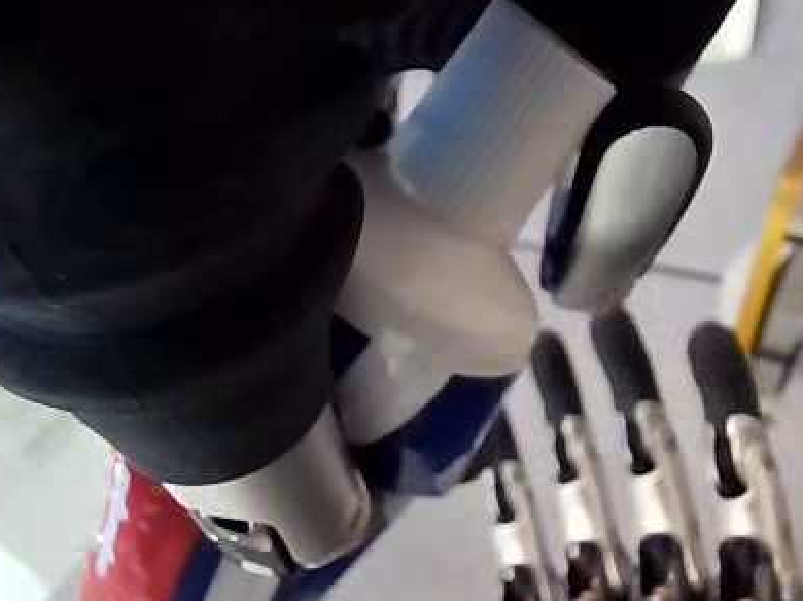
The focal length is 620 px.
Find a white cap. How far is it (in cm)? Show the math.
Position in the image: (511, 103)
Endpoints: (434, 212), (560, 42)
Size in the image = √((560 - 434)² + (212 - 42)²) = 212 px
Actual size ≈ 2.6 cm
Distance from the camera = focal length × actual size / size in the image = 620 × 2.6 / 212 = 7.6 cm
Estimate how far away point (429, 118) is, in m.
0.08
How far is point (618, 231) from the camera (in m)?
0.12
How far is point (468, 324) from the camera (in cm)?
9.0
